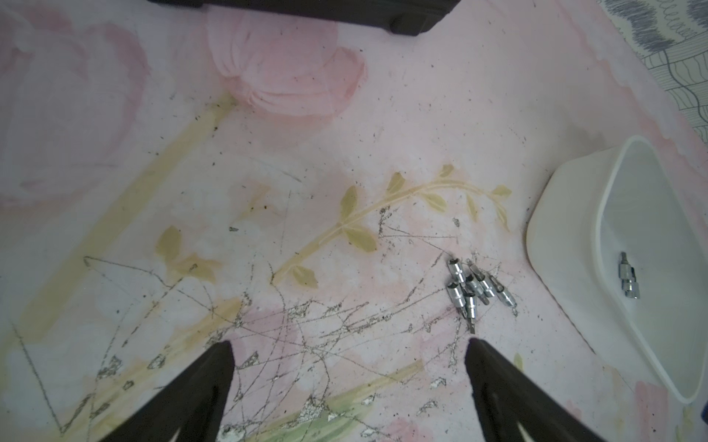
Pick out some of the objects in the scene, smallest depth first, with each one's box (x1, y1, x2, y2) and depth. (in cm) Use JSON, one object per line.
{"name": "silver metal connector", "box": [447, 282, 466, 308], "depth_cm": 21.2}
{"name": "silver metal connector", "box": [448, 258, 465, 285], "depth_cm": 21.3}
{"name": "silver metal connector", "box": [465, 296, 476, 334], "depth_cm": 21.8}
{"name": "silver metal connector", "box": [465, 274, 490, 305], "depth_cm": 21.9}
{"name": "silver metal connector", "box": [469, 264, 495, 298], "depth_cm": 22.6}
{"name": "silver metal connector", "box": [489, 275, 517, 308], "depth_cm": 23.9}

